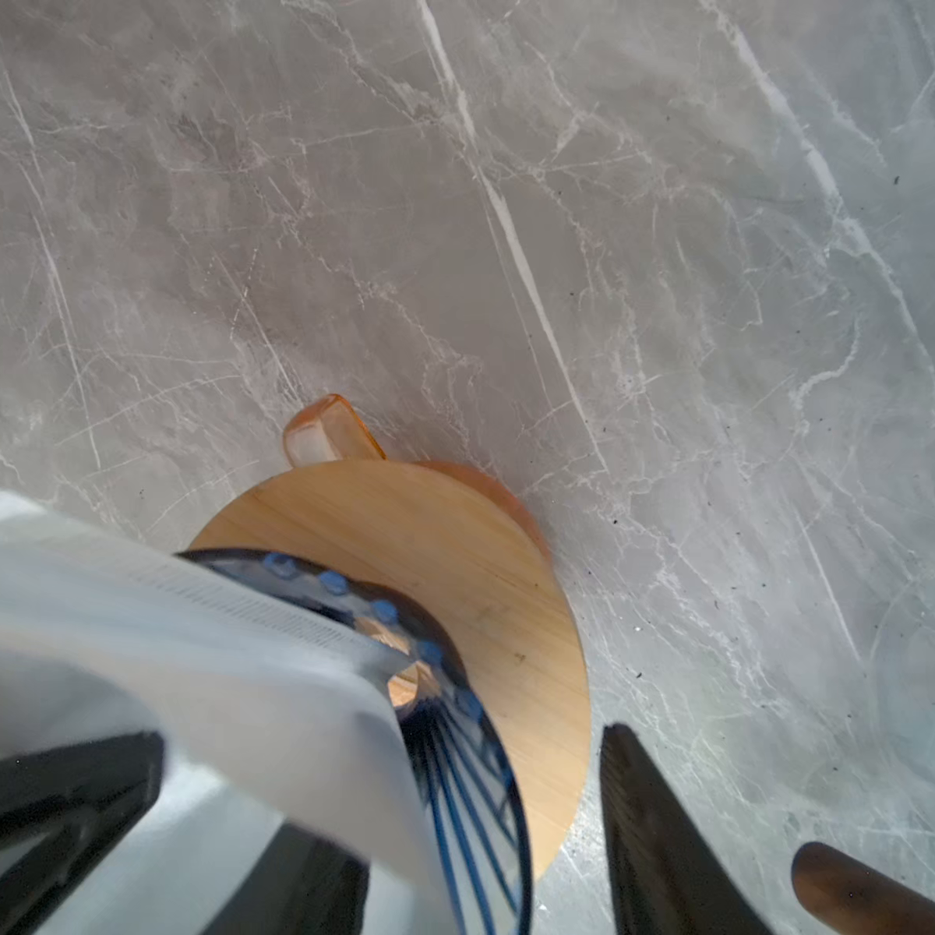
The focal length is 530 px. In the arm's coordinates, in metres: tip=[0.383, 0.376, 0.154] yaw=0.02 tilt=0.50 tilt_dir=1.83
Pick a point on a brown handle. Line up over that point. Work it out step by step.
Brown handle: at (865, 904)
Where the gripper would land: (508, 672)
Offset right in the picture ≈ 0.107 m
Offset up in the picture ≈ -0.080 m
Picture right, in the arm's axes = (cos(yaw), sin(yaw)) = (cos(0.02), sin(0.02)) = (1.000, 0.020)
Picture up, in the arm's axes = (-sin(yaw), cos(yaw)) = (-0.020, 1.000)
Move = offset right · picture right + offset up · picture up = 0.107 · (1.000, 0.020) + (-0.080) · (-0.020, 1.000) = (0.109, -0.078) m
Target = tip + move = (0.383, 0.376) + (0.109, -0.078) = (0.492, 0.298) m
Length of the move = √(0.109² + (-0.078)²) = 0.134 m
Lined up already (within 0.02 m)? 0.134 ≥ 0.02, so no
